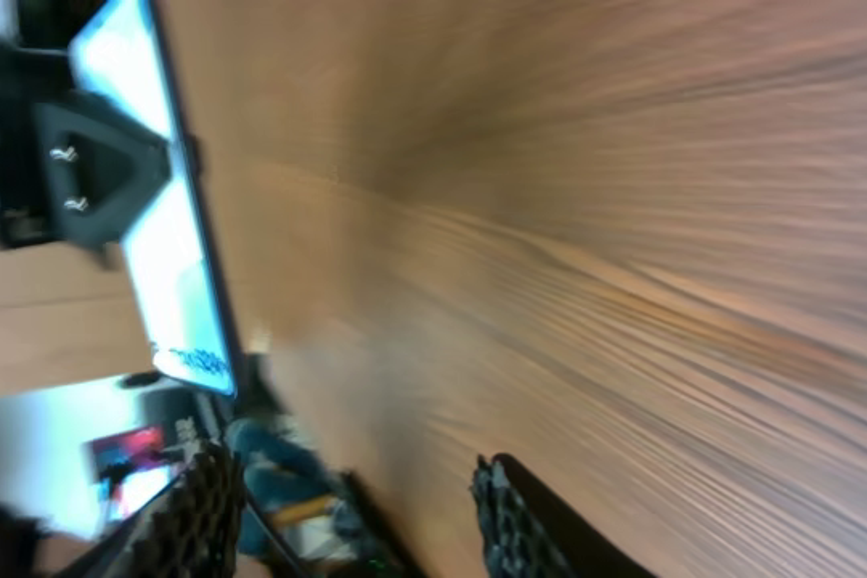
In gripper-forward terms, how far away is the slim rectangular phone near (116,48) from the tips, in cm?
The slim rectangular phone near (116,48): 13.4 cm.
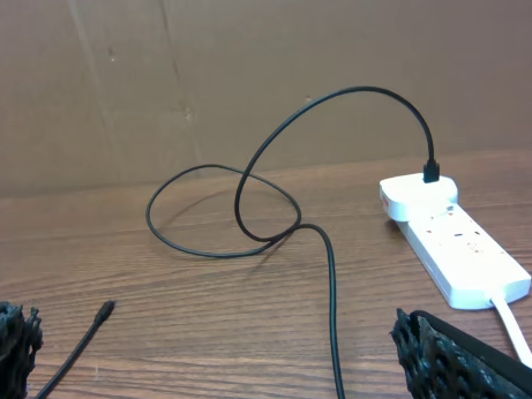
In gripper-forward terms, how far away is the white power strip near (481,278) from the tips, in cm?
The white power strip near (481,278): 17.5 cm.
